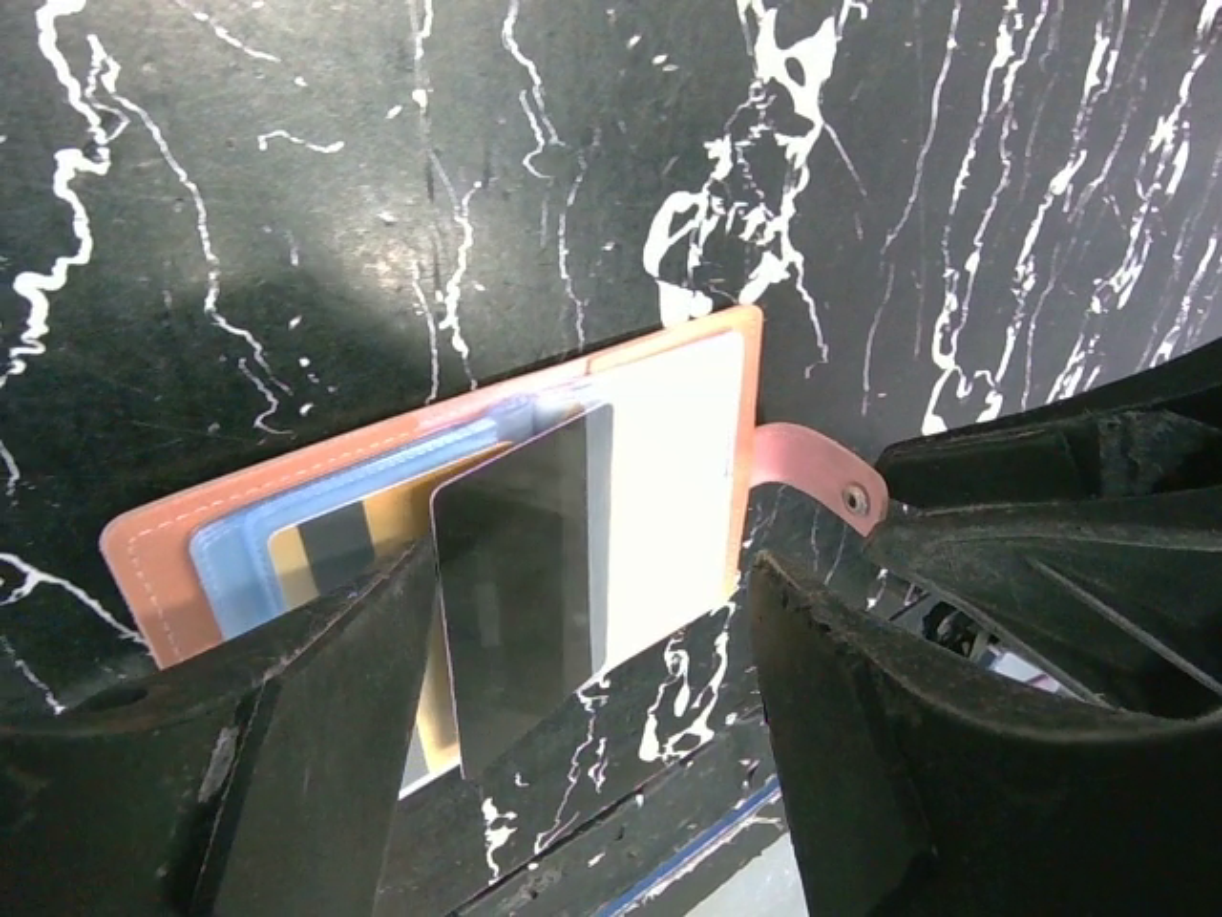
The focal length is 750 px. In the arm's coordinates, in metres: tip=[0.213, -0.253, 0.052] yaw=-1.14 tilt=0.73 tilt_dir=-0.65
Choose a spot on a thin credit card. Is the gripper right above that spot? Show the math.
Thin credit card: pixel (520, 520)
Where the gripper would land: (520, 503)
Gap right in the picture ≈ -0.001 m
Gap up in the picture ≈ -0.005 m
Picture right, in the arm's axes = (cos(yaw), sin(yaw)) = (cos(-1.14), sin(-1.14)) = (0.418, -0.909)
Picture up, in the arm's axes = (-sin(yaw), cos(yaw)) = (0.909, 0.418)
Move = gap right * picture right + gap up * picture up = -0.001 * (0.418, -0.909) + (-0.005) * (0.909, 0.418) = (-0.005, -0.001) m
Target = tip + move = (0.213, -0.253) + (-0.005, -0.001) = (0.208, -0.254) m
Distance to move = sqrt((-0.005)^2 + (-0.001)^2) = 0.005 m
Lined up (within 0.02 m)? 0.005 < 0.02, so yes
